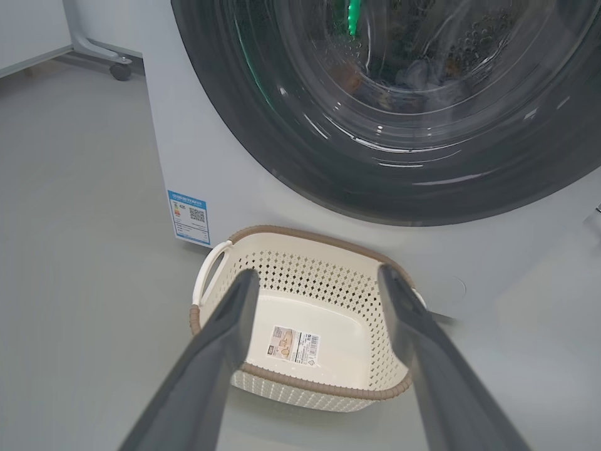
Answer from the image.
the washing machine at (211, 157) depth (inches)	17
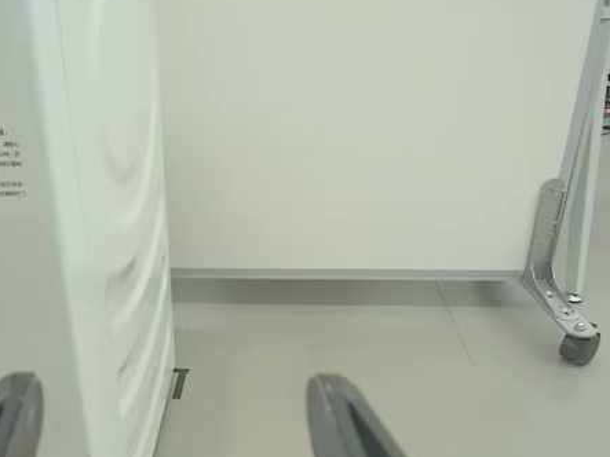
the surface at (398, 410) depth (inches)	35
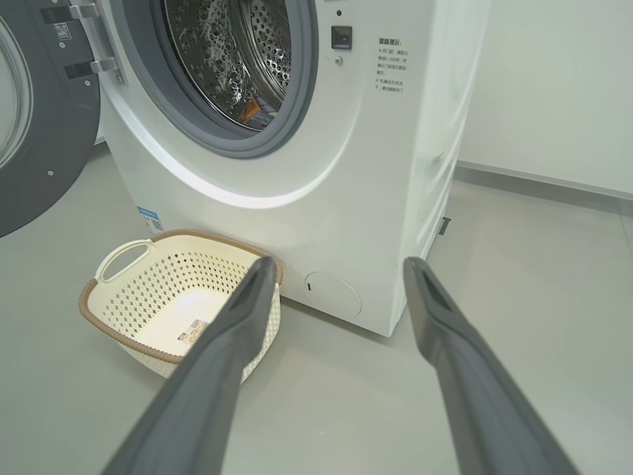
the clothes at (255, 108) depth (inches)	22
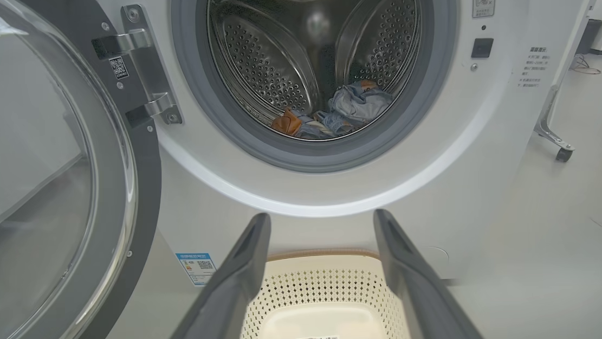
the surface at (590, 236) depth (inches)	23
